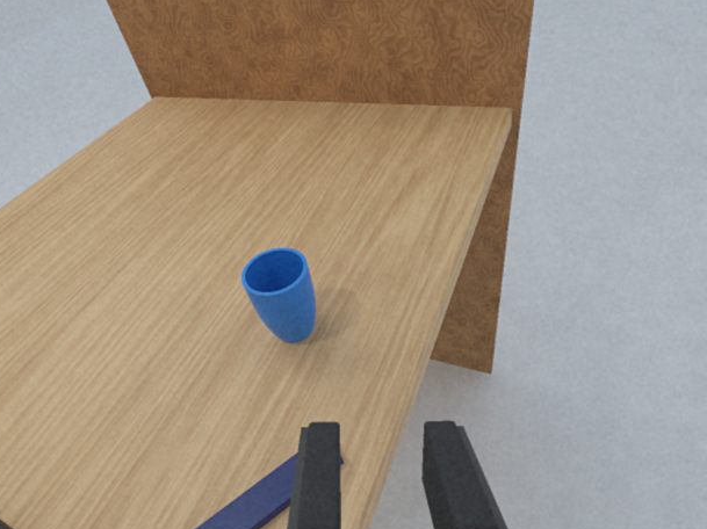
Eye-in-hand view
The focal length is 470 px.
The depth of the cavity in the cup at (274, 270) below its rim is 2.7 inches.
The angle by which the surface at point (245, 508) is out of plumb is 90°.
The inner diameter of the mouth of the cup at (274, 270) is 1.9 inches.
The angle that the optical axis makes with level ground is 43°.
